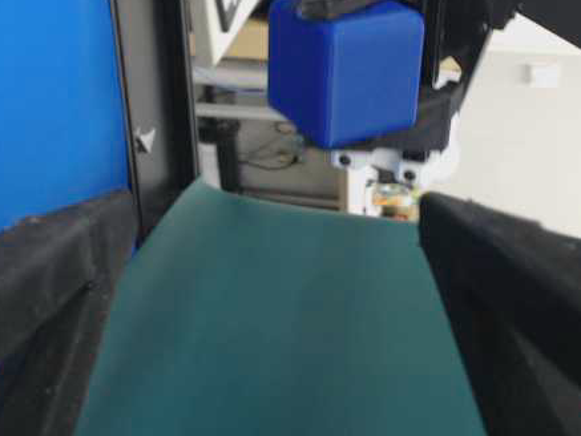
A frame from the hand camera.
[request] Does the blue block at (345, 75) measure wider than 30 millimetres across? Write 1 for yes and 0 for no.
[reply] 1
